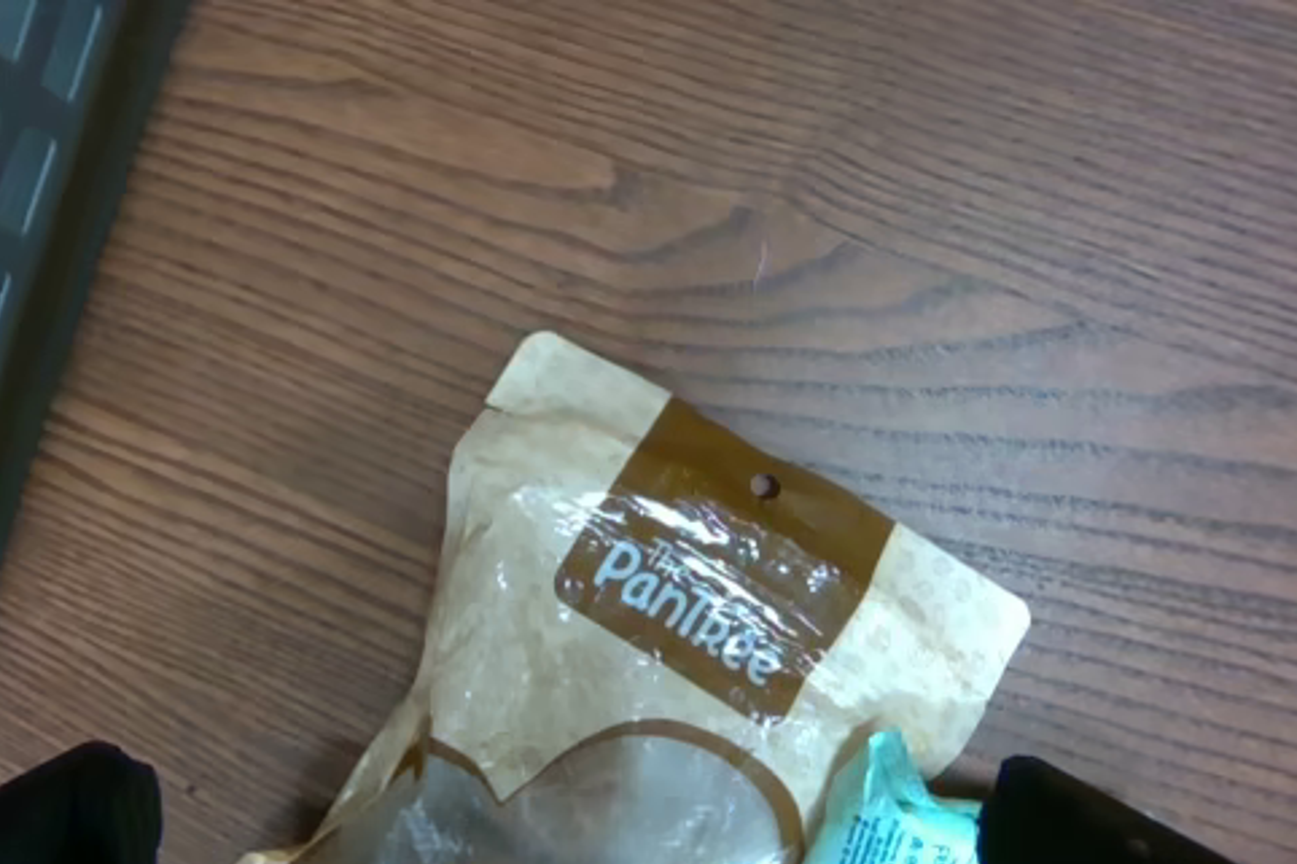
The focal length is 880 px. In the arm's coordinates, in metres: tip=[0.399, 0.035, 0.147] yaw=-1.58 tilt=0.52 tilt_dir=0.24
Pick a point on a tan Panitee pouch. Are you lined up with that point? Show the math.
Tan Panitee pouch: at (698, 620)
Going straight down, the gripper lands at: (622, 641)
Gap right in the image: about 0.019 m
Gap up in the image: about 0.005 m
Image right, in the arm's axes = (cos(yaw), sin(yaw)) = (cos(-1.58), sin(-1.58)) = (-0.009, -1.000)
Image up, in the arm's axes = (-sin(yaw), cos(yaw)) = (1.000, -0.009)
Move = gap right * image right + gap up * image up = 0.019 * (-0.009, -1.000) + 0.005 * (1.000, -0.009) = (0.005, -0.019) m
New position = tip + move = (0.399, 0.035) + (0.005, -0.019) = (0.404, 0.016) m
Length of the move = sqrt(0.005^2 + (-0.019)^2) = 0.01965 m
Lined up (within 0.02 m)? 0.01965 < 0.02, so yes
